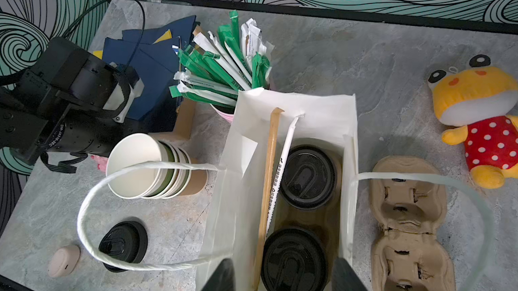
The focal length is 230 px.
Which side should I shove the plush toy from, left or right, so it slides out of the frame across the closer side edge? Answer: left
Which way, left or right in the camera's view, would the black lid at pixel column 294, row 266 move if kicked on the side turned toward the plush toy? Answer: left
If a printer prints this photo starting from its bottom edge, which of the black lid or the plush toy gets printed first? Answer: the black lid
